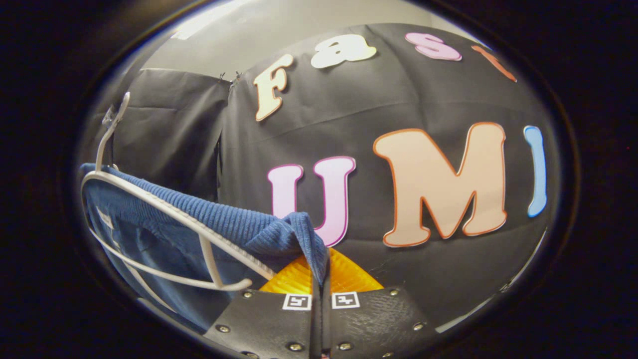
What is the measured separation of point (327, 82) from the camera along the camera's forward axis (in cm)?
40.8

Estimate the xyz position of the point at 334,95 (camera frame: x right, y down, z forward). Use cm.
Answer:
(3.9, -29.7, 40.3)

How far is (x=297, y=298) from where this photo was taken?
0.197 ft

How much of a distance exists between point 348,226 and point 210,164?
676 millimetres

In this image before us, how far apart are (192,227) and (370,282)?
0.139 m

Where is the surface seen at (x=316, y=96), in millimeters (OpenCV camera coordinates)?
(-15, -315, 435)

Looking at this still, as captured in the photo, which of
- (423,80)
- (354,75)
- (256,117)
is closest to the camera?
(423,80)

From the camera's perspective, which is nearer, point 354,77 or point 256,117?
point 354,77

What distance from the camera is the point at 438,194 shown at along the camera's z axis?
0.903 feet

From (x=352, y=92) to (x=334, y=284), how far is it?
0.472 m

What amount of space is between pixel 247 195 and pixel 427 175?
59.7 centimetres

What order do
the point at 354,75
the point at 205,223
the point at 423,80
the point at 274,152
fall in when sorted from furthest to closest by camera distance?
the point at 274,152
the point at 354,75
the point at 423,80
the point at 205,223

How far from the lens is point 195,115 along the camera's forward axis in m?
0.510

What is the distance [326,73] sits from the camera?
15.98 inches

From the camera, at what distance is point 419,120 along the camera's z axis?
0.945 ft

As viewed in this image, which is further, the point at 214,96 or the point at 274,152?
the point at 214,96

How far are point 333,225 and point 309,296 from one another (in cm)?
35.1

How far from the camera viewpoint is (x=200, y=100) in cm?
52.1

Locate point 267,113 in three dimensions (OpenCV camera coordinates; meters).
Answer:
(-0.211, -0.316, 0.546)

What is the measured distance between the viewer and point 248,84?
0.626 m

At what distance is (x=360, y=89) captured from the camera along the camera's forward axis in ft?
1.178

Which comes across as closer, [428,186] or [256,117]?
[428,186]

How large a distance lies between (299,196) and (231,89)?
2.945ft
